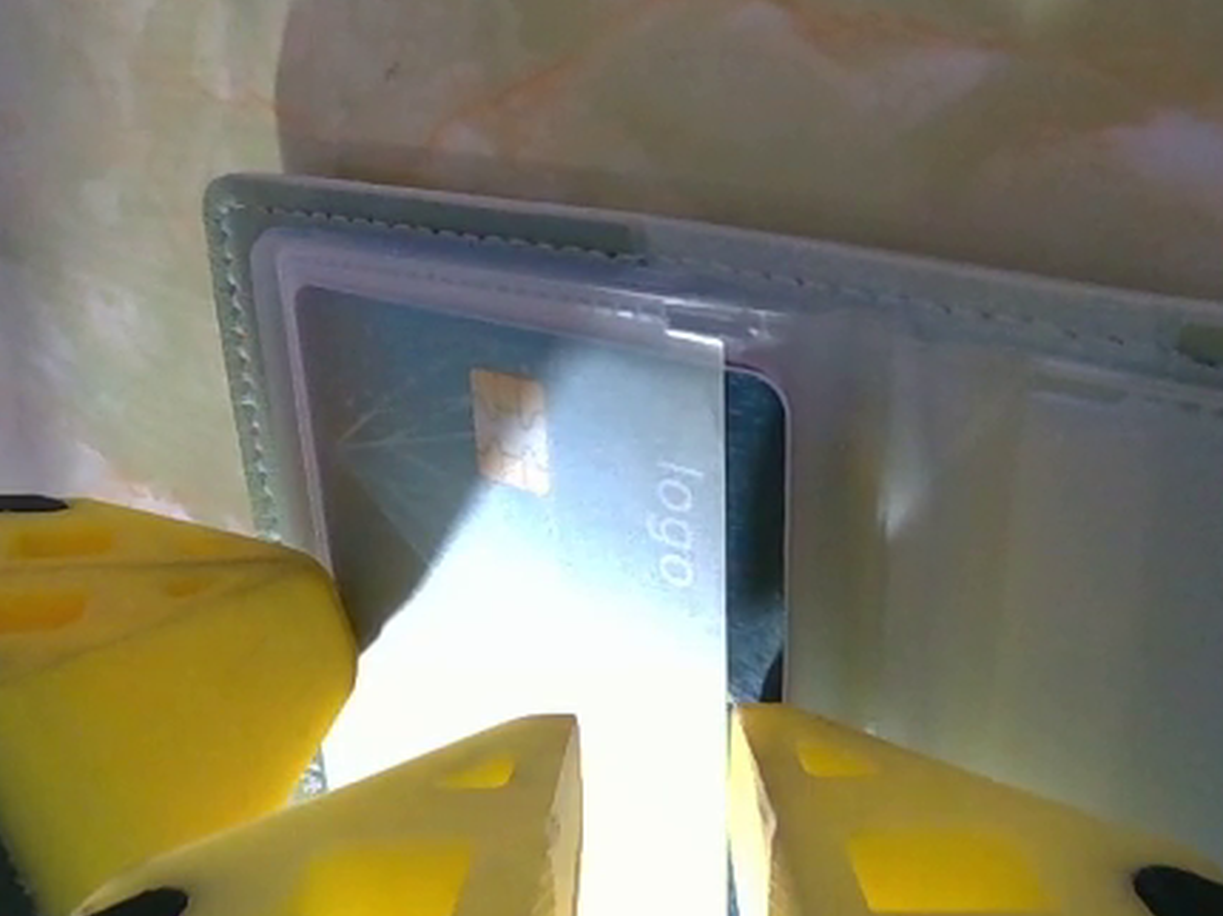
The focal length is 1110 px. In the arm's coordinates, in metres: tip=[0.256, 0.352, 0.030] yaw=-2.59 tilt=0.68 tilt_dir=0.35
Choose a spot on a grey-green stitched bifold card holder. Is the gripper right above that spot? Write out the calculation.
Grey-green stitched bifold card holder: at (1181, 567)
Spot straight below the gripper: (696, 728)
Offset right in the image ~ 0.035 m
Offset up in the image ~ 0.024 m
Image right, in the arm's axes = (cos(yaw), sin(yaw)) = (cos(-2.59), sin(-2.59)) = (-0.852, -0.524)
Image up, in the arm's axes = (-sin(yaw), cos(yaw)) = (0.524, -0.852)
Move = offset right * image right + offset up * image up = 0.035 * (-0.852, -0.524) + 0.024 * (0.524, -0.852) = (-0.017, -0.039) m
New position = tip + move = (0.256, 0.352) + (-0.017, -0.039) = (0.239, 0.313) m
Length of the move = sqrt((-0.017)**2 + (-0.039)**2) = 0.043 m
Lined up (within 0.02 m)? 0.043 >= 0.02, so no
